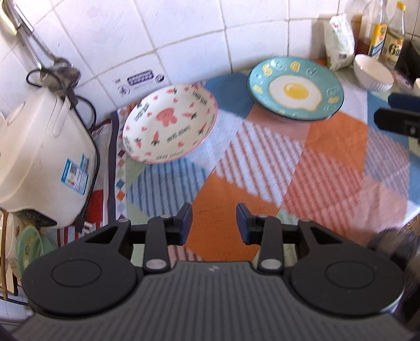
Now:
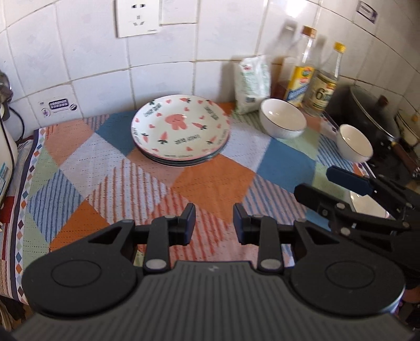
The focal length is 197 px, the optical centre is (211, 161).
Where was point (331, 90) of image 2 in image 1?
[400, 46]
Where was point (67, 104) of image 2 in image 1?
[151, 76]
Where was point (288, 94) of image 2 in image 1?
[371, 50]
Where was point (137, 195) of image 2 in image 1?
[273, 157]
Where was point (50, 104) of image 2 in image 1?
[129, 79]
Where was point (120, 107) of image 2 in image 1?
[216, 71]
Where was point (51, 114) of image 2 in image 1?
[131, 91]
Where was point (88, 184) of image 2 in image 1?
[210, 155]
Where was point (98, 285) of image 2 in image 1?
on the gripper
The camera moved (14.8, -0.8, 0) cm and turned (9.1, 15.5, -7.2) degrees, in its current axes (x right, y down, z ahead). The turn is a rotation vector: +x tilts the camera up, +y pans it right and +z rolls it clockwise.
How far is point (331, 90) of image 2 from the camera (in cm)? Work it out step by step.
In image 1: (400, 46)
Lens distortion: too large to triangulate
Depth by eye ≈ 47.1 cm
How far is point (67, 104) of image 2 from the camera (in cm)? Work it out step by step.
In image 1: (151, 76)
Lens distortion: too large to triangulate
Depth by eye ≈ 39.0 cm
